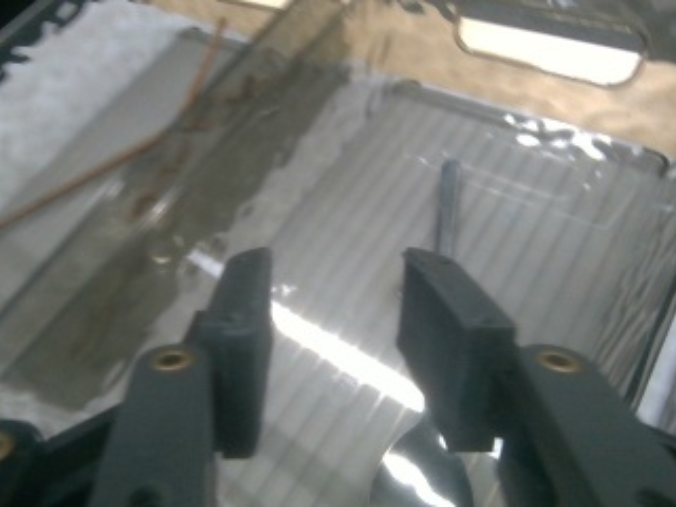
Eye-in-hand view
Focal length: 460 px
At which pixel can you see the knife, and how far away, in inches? Not found
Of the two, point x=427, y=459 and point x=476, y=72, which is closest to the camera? Point x=427, y=459
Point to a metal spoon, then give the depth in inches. x=446, y=216, 9.3 in
